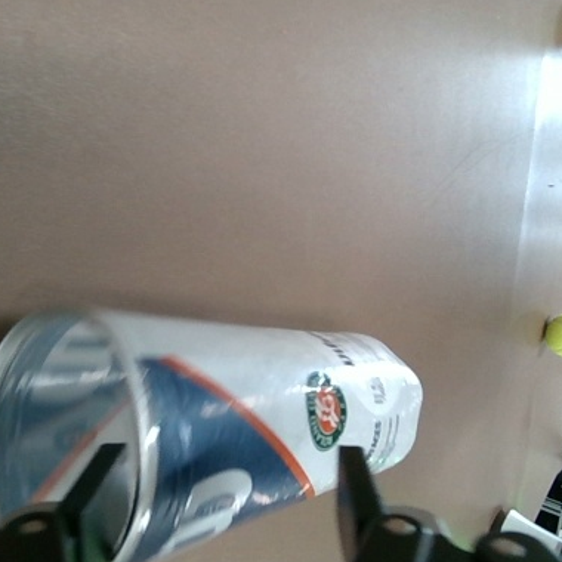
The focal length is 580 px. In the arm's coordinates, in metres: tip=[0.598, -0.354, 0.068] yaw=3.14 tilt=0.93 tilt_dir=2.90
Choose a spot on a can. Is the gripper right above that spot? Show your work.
Can: pixel (231, 417)
Where the gripper would land: (222, 489)
Gap right in the image ≈ 0.009 m
Gap up in the image ≈ 0.018 m
Image right, in the arm's axes = (cos(yaw), sin(yaw)) = (cos(3.14), sin(3.14)) = (-1.000, 0.002)
Image up, in the arm's axes = (-sin(yaw), cos(yaw)) = (-0.002, -1.000)
Move = gap right · image right + gap up · image up = 0.009 · (-1.000, 0.002) + 0.018 · (-0.002, -1.000) = (-0.009, -0.018) m
Goal = tip + move = (0.598, -0.354) + (-0.009, -0.018) = (0.589, -0.372) m
Distance to move = √((-0.009)² + (-0.018)²) = 0.02012 m
Lined up (within 0.02 m)? 0.02012 ≥ 0.02, so no
